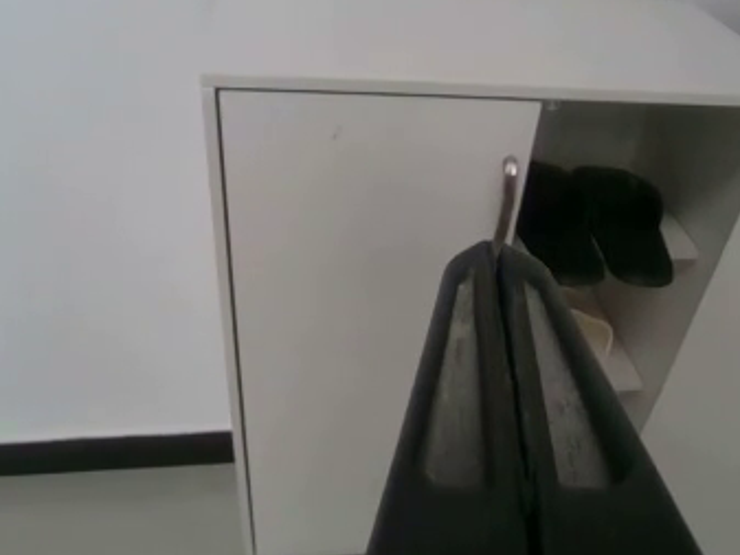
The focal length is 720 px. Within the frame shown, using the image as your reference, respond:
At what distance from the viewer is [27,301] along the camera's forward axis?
94.3 centimetres

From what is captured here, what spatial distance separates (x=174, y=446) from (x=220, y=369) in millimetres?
171

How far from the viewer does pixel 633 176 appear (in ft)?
2.579

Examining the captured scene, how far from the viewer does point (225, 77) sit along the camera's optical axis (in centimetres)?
49.5

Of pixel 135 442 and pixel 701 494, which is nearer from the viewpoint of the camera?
pixel 701 494

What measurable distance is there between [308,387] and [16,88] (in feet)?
1.438

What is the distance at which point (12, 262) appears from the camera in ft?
2.971

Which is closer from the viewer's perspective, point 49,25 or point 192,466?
point 49,25

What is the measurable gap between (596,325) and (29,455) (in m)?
0.838

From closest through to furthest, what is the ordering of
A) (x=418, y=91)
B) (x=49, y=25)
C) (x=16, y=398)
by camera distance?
(x=418, y=91), (x=49, y=25), (x=16, y=398)

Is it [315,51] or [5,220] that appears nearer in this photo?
[315,51]

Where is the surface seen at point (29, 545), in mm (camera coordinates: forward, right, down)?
(1041, -475, 377)

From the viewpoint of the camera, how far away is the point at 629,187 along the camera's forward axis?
78.1 cm

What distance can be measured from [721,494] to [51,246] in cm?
84.2

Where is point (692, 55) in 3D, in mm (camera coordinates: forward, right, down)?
(616, 286, -197)

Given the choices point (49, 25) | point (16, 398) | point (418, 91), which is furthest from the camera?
point (16, 398)

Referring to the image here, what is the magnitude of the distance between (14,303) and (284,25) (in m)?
0.571

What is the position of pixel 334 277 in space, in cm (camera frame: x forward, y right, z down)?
(61.1, -2.8, 0.0)

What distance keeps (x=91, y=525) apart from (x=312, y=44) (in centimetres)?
82.4

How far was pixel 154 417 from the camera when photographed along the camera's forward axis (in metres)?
1.089

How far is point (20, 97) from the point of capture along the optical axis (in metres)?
0.788

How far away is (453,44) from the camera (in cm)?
58.1

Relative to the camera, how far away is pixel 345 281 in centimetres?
61.6
